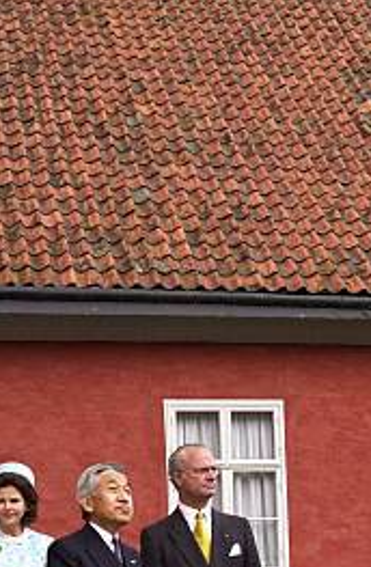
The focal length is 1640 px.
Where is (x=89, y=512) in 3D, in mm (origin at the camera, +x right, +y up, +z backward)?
(-355, -843, -6027)

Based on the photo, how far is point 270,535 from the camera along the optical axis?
14.8 metres

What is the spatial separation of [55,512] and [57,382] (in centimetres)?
114

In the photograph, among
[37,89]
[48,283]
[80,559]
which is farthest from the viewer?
[37,89]

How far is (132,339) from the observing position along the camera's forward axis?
575 inches

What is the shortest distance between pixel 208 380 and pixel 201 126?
3.10m

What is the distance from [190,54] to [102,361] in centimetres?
462

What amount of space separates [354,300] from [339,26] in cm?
554

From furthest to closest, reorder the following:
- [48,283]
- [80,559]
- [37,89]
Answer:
1. [37,89]
2. [48,283]
3. [80,559]

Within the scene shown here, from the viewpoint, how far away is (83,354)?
47.7 ft

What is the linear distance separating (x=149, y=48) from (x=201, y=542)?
37.9 ft

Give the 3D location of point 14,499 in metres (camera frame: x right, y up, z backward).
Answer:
(-0.77, -0.96, -7.29)

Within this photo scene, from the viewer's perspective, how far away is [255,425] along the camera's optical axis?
49.2 feet

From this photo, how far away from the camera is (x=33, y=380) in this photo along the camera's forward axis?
14.4 meters

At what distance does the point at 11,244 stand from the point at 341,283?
2925 mm

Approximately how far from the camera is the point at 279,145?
1660 centimetres

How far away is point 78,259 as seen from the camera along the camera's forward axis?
47.0 ft

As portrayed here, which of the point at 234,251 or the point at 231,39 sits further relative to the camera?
the point at 231,39

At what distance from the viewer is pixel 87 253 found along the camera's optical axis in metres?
14.5

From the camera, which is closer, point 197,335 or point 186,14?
point 197,335

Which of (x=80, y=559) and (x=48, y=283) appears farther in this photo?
(x=48, y=283)

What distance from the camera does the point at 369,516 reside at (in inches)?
587

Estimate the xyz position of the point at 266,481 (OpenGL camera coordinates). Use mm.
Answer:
(744, -1819, -15006)
